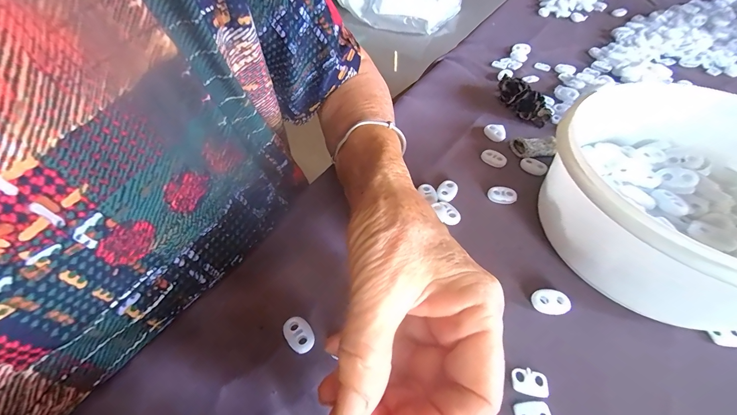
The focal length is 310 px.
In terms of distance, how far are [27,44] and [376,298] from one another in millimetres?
156

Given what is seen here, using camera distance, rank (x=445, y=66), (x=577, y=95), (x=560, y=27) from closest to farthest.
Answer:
(x=577, y=95) < (x=445, y=66) < (x=560, y=27)

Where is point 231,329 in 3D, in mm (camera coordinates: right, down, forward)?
(-87, 77, 197)

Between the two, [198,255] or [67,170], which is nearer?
[67,170]

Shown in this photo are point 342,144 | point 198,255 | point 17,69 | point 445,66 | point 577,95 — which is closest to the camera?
point 17,69

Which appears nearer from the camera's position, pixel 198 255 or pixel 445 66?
pixel 198 255

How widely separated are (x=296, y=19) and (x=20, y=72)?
151 mm

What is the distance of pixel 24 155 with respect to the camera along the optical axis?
11.3 cm

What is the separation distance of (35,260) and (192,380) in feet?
0.335

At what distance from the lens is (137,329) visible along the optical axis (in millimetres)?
178

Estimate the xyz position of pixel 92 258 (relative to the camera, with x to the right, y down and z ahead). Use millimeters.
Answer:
(-130, 24, 147)

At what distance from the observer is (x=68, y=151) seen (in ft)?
0.408

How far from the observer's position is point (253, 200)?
226 mm

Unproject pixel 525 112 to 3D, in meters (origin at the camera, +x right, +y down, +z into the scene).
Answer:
(0.162, -0.098, 0.323)

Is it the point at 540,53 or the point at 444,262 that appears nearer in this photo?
the point at 444,262

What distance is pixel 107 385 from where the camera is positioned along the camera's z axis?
0.176 m

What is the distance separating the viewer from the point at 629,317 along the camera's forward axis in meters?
0.194

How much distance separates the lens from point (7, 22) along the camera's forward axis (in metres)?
0.105

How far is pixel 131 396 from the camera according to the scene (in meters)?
0.175

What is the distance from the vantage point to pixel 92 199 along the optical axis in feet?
0.451

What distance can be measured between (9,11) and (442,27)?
186.7 cm

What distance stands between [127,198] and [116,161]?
0.018m

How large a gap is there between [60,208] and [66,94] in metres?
0.046
